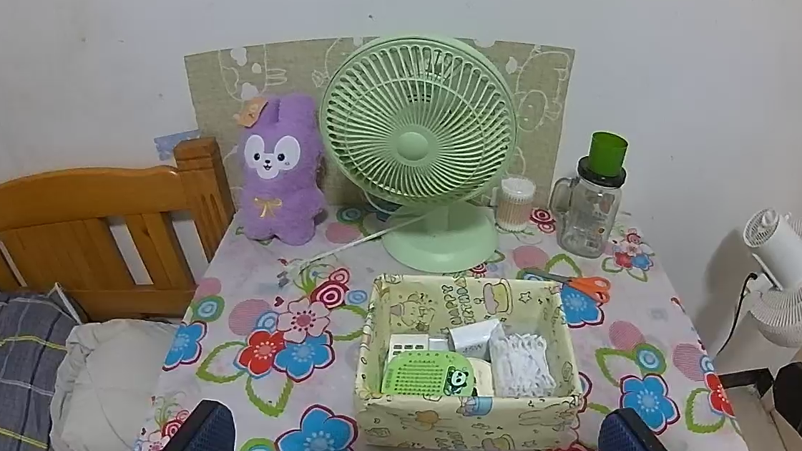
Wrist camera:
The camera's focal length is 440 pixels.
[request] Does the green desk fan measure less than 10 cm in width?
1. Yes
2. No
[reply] 2.
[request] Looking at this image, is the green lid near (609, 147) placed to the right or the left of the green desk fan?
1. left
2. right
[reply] 2.
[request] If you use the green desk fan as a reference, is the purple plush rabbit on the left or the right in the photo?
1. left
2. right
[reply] 1.
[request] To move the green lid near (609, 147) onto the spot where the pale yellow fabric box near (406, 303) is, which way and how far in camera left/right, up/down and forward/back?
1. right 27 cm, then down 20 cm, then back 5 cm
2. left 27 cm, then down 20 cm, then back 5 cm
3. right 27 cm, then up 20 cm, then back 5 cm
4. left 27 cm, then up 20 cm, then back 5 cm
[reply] 2.
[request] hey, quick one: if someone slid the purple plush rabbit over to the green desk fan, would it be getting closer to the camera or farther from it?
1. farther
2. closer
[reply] 2.
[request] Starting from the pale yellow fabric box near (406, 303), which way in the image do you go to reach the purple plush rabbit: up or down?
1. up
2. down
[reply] 1.
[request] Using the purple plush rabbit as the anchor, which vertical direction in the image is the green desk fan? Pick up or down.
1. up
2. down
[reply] 1.
